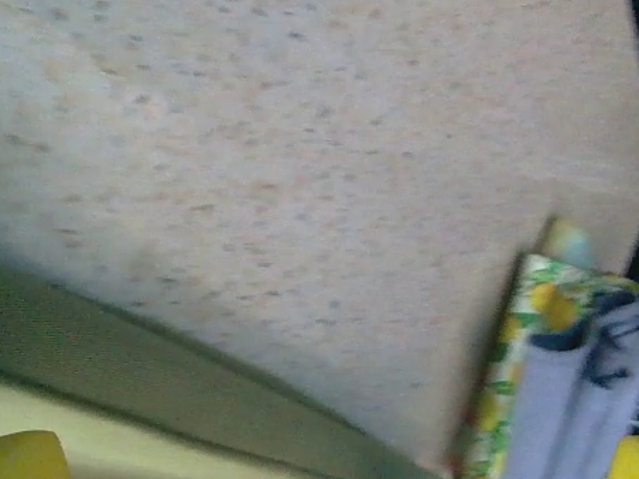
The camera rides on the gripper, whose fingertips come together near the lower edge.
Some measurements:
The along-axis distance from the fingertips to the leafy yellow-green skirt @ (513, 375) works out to 21.2 centimetres.
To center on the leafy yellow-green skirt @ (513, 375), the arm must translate right.
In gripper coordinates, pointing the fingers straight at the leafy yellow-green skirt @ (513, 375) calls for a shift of 11.3 centimetres right and 14.9 centimetres down.
